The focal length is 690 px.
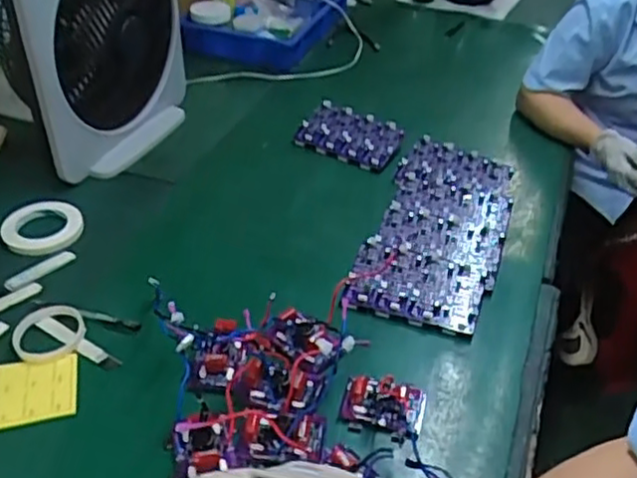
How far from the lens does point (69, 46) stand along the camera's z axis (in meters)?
1.083

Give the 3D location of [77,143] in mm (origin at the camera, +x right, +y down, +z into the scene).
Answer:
(-407, -160, 1172)

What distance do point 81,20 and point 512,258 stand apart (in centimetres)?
76.9

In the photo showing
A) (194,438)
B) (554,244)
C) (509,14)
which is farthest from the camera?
(509,14)

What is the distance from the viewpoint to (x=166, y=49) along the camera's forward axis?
1.349 m

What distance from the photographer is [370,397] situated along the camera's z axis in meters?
0.832

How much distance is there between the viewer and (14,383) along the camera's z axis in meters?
0.859

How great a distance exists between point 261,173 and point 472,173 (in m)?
0.385

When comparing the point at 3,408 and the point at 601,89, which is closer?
the point at 3,408

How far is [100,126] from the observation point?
1.192 m

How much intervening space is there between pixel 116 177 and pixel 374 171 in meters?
0.463

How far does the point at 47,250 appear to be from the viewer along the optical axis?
1081 millimetres

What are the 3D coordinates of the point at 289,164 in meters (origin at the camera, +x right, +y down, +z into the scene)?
(-0.055, -0.139, 1.285)

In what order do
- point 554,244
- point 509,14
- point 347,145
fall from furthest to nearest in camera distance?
point 509,14 > point 347,145 > point 554,244

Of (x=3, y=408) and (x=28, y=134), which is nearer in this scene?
(x=3, y=408)

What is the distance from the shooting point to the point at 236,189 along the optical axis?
126.5 cm

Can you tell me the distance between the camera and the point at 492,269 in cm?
101.7

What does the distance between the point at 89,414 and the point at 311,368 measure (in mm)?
275

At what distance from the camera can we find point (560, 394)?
1689 mm

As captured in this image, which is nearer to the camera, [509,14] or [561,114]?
[561,114]

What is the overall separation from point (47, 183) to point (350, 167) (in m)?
0.532

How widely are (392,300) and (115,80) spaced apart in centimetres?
61.4

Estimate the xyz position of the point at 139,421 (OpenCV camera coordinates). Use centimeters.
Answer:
(-21.1, 21.6, 81.8)
